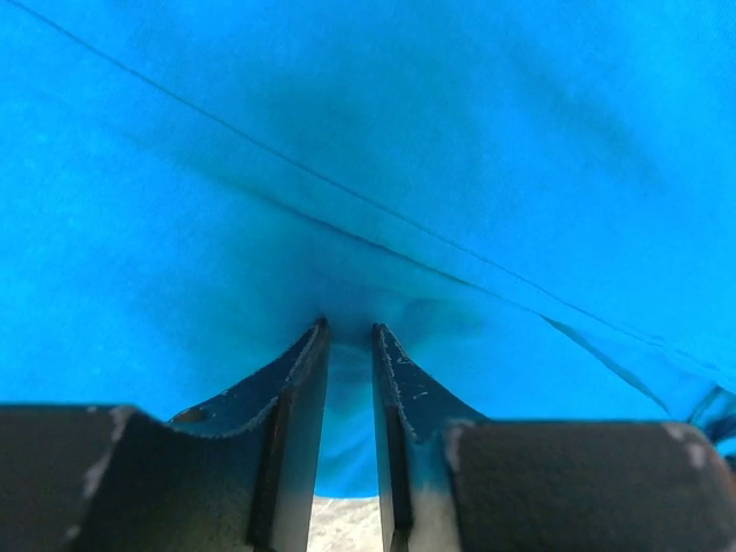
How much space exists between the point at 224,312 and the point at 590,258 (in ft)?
0.43

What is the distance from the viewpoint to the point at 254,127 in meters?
0.11

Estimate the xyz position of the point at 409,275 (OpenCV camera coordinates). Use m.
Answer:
(0.014, -0.001, 0.147)

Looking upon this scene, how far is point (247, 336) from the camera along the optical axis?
0.15 meters

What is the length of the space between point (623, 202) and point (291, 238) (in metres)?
0.12

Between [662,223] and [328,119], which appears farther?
[662,223]

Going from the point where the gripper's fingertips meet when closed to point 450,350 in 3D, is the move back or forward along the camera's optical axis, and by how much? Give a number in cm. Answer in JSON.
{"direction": "forward", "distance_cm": 2.2}

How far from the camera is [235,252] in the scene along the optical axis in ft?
0.43

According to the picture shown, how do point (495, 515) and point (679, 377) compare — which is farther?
point (679, 377)

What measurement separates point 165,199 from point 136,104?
0.080 ft

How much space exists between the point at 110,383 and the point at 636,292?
0.645ft

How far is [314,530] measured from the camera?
0.695ft

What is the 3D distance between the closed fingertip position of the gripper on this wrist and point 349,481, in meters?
0.08

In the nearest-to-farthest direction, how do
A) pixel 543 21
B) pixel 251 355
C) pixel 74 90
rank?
pixel 74 90 → pixel 543 21 → pixel 251 355

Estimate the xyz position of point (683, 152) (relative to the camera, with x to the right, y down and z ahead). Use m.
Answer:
(0.109, -0.043, 0.152)

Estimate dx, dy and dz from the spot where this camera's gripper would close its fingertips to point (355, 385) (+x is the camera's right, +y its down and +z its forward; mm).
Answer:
(2, 22, 16)

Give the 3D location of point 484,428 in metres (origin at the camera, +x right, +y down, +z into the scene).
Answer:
(0.009, 0.011, 0.033)

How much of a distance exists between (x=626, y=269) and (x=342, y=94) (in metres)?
0.13

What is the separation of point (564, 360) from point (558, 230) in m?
0.06

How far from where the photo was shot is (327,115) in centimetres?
11.7

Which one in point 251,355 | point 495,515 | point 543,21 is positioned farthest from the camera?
point 251,355

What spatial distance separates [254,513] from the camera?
0.06 metres

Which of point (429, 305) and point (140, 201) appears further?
point (429, 305)

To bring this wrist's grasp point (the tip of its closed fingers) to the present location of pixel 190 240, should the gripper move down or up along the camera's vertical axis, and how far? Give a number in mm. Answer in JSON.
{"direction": "up", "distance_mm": 28}

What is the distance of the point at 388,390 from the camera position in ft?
0.29

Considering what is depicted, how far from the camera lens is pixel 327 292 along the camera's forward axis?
145mm

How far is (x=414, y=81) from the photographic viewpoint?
11.9 cm
